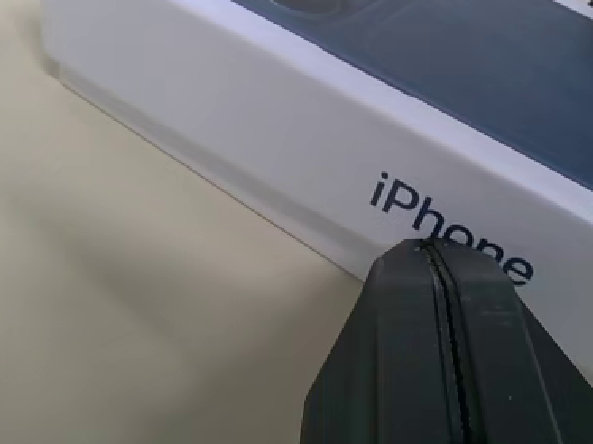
estimated 3D distance, the point at (202, 164) to the long side wall near (259, 122): 0.8 inches
depth to the long side wall near (259, 122): 4.2 inches
farther from lens, the point at (113, 43) or the point at (536, 340): The point at (113, 43)
the point at (536, 340) ↔ the point at (533, 18) distance: 3.7 inches
sensor-to-point at (533, 18) distance: 5.4 inches
more remote of the point at (425, 3) and the point at (466, 75): The point at (425, 3)
